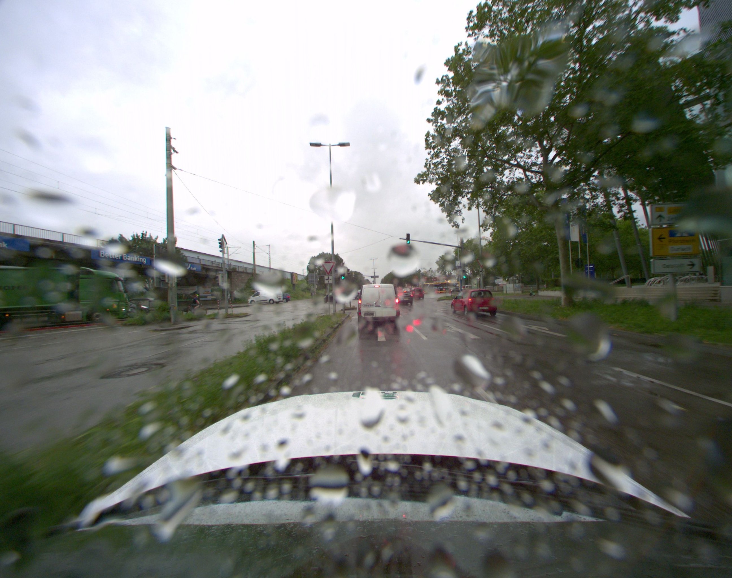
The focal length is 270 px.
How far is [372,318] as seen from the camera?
10.7m

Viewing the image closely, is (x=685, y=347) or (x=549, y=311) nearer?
(x=685, y=347)

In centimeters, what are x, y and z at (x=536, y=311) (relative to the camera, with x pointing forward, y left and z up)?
(1352, -817, -118)

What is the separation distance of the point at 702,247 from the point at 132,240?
247 ft

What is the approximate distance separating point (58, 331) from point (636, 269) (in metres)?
30.7

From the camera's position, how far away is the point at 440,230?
72.9 feet

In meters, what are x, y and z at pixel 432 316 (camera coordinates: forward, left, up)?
(14.53, -3.25, -1.54)

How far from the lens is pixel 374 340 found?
34.7 feet

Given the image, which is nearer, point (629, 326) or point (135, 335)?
point (629, 326)

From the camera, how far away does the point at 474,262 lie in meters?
21.8

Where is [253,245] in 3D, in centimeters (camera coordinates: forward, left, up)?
(5198, 2233, 789)

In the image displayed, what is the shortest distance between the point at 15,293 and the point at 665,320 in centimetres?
3204

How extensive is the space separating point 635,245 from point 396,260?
813cm

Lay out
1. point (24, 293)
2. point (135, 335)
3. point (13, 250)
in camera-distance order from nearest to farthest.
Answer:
point (135, 335), point (24, 293), point (13, 250)

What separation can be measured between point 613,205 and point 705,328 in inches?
320

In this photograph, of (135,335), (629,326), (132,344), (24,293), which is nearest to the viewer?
(629,326)

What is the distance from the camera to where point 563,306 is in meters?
13.4

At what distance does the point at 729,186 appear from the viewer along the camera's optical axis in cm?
797

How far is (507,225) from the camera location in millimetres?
44625

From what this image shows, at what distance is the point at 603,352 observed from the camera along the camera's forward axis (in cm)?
625

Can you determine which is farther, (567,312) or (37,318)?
(37,318)

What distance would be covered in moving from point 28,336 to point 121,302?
4782mm

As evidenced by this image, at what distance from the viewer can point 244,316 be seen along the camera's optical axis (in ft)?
67.7
